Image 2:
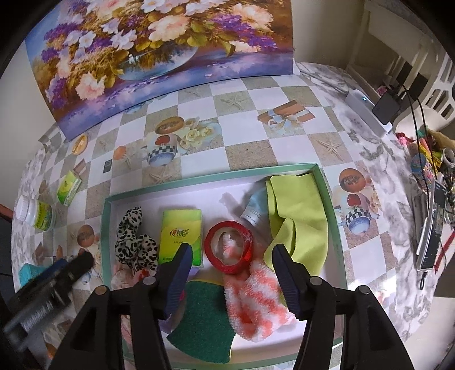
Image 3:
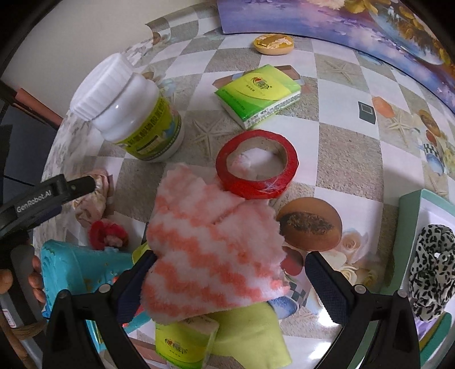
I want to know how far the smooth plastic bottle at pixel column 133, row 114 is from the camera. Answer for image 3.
~9.2 cm
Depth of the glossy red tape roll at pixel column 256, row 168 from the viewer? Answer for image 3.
~13.4 cm
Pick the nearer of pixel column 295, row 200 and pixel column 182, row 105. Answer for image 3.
Pixel column 295, row 200
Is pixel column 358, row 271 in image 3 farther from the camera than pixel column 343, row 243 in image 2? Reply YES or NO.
NO
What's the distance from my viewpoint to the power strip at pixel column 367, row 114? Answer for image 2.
~23.7 cm
